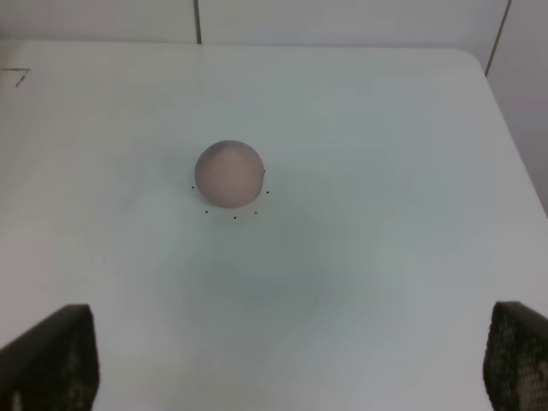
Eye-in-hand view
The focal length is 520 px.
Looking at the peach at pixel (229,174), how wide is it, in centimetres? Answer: 6.5 cm
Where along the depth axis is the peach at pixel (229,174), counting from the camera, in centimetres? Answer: 47.1 cm
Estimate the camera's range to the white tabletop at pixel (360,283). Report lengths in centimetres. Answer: 46.6 cm
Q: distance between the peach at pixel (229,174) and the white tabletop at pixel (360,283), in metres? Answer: 0.153 m
